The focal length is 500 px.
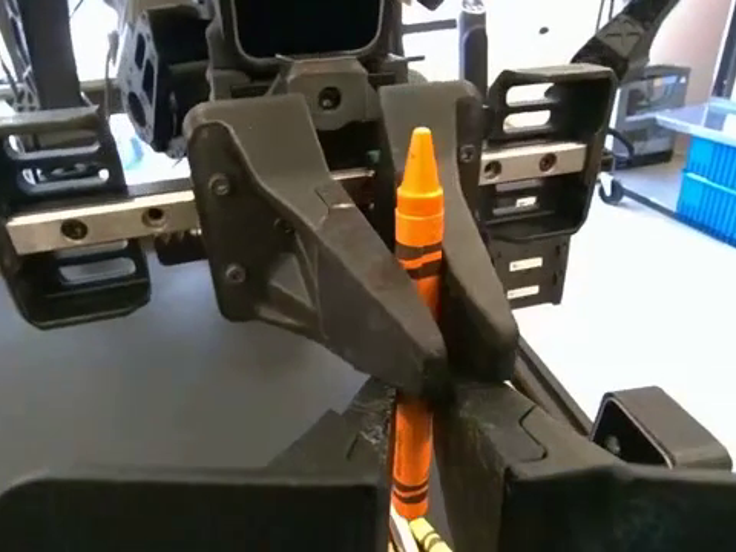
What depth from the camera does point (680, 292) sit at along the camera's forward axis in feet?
5.93

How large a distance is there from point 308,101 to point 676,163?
3.36 metres

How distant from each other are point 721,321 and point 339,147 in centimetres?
191.0

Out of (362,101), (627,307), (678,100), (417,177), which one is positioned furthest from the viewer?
(678,100)

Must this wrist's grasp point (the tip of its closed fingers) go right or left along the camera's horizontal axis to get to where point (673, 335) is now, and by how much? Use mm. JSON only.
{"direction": "right", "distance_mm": 962}

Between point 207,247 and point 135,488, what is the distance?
9.2cm

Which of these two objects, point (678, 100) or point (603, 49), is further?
point (678, 100)

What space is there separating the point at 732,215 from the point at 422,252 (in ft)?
8.20

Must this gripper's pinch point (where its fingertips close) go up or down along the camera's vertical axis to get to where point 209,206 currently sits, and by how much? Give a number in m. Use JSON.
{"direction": "up", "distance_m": 0.036}

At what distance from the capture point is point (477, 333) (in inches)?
3.50

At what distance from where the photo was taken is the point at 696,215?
2.26 m

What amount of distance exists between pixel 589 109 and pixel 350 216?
0.10 m

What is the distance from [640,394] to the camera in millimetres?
221

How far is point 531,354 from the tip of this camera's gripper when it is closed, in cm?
25.1

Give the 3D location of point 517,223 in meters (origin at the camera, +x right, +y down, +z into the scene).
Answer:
(0.051, -0.018, 0.172)

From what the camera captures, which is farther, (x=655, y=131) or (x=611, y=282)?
(x=655, y=131)

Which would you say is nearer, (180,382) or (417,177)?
(417,177)

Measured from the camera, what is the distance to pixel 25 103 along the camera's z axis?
1.634ft

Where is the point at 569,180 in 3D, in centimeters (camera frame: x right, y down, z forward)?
(6.7, -3.2, 16.8)

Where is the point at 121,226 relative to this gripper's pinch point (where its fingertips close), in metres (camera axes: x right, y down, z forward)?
(-0.069, -0.033, 0.015)

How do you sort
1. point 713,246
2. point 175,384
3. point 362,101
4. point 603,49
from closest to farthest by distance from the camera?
point 362,101 < point 175,384 < point 603,49 < point 713,246

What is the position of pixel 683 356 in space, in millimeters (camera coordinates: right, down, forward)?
(941, 241, 1511)

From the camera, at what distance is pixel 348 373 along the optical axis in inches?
13.27

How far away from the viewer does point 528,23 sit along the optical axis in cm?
271.0

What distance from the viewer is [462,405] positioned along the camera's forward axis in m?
0.08

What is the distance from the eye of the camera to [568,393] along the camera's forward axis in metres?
0.30

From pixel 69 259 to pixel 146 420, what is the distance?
0.698 feet
